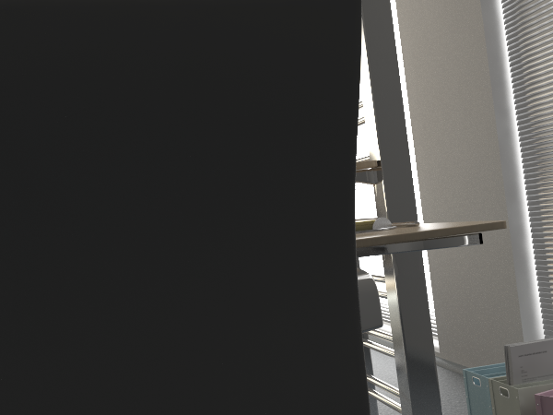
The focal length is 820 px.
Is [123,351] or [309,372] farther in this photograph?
[309,372]

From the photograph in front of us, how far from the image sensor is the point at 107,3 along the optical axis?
2.78ft

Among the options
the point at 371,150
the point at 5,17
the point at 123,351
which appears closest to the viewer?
the point at 5,17

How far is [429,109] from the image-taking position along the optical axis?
371 centimetres

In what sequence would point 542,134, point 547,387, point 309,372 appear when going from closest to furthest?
point 309,372, point 547,387, point 542,134

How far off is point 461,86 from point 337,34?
2.51 meters

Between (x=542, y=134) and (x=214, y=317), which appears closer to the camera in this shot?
(x=214, y=317)

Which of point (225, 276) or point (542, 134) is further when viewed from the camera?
point (542, 134)

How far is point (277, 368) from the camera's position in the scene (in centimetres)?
101

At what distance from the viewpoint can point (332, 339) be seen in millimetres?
1046

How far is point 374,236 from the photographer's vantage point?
4.89ft

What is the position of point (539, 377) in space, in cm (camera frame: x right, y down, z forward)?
(79, 52, 256)

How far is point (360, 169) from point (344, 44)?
97 cm

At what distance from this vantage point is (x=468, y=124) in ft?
11.0

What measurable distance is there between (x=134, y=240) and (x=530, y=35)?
2.40 metres

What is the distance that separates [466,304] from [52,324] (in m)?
2.91

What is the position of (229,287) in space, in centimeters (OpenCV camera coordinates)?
(-6, 10, 98)

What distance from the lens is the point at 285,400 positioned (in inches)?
39.9

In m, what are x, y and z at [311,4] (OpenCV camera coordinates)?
(0.04, -0.24, 0.96)

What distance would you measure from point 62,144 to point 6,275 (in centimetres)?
15

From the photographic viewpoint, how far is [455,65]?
3411 mm

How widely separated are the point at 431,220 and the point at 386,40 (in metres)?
2.01

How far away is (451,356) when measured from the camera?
3799mm
